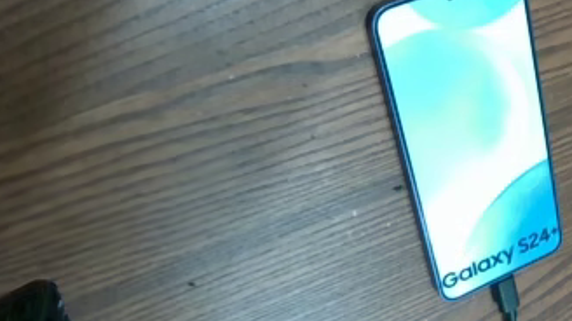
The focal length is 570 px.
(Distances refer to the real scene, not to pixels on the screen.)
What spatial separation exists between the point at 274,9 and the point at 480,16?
0.09 metres

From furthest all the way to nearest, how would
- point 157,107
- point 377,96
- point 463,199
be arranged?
point 463,199, point 377,96, point 157,107

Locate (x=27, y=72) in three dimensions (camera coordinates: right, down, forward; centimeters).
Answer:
(-9.4, -3.2, 21.4)

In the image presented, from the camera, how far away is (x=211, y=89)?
23.2 centimetres

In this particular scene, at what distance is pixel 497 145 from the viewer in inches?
10.42

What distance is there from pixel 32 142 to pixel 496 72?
7.72 inches

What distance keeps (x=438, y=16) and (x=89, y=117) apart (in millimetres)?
148

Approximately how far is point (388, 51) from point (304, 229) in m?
0.09

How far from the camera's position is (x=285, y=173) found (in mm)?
253

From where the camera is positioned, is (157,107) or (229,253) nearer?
(157,107)

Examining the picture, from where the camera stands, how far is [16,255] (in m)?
0.24

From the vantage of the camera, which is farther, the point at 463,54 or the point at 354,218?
the point at 354,218

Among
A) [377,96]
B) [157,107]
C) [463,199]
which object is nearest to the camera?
[157,107]

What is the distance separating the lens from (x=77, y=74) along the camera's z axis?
218 mm

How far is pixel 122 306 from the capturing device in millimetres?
256

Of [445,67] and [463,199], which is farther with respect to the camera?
[463,199]

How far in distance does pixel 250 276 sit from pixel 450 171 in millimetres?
105

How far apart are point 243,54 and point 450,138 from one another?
0.10 m

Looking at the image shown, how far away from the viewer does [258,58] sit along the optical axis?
232mm

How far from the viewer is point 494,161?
0.27 metres

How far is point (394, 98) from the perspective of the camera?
245 millimetres

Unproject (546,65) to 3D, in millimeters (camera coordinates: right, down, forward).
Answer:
(130, -47, 267)

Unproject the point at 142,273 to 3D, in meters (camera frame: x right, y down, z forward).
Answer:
(-0.060, 0.047, 0.253)
